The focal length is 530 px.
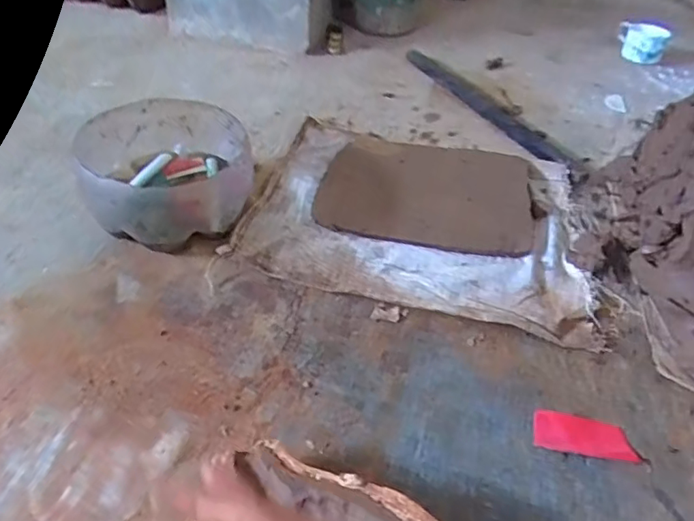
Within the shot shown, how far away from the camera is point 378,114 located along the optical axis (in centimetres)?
108.9

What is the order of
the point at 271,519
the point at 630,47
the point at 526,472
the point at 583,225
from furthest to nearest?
the point at 630,47, the point at 583,225, the point at 526,472, the point at 271,519

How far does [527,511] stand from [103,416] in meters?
0.460

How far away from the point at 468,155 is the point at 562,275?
26.0 centimetres

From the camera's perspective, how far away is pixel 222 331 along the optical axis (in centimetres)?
67.7

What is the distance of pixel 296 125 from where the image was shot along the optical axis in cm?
102.8

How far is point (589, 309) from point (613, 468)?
0.711ft

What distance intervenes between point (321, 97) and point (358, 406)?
72.6 centimetres

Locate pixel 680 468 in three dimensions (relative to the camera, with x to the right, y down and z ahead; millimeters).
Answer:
(368, 230, 591)

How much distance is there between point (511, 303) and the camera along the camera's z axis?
73.1cm

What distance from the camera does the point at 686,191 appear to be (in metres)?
0.786

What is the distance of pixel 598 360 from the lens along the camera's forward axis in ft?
2.241

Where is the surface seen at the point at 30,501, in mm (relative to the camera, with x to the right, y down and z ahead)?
(-305, 232, 514)

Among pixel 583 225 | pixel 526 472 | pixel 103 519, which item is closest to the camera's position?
pixel 103 519

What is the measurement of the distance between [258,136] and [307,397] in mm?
567

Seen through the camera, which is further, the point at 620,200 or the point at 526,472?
the point at 620,200

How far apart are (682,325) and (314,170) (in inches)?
23.20

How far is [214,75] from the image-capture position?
1.157 metres

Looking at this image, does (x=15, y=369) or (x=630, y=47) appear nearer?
(x=15, y=369)

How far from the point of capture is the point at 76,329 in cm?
66.0

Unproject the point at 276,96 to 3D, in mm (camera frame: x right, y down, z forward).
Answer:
(-148, -344, 1121)

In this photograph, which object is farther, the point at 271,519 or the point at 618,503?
the point at 618,503

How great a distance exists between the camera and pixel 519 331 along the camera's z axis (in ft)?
2.303
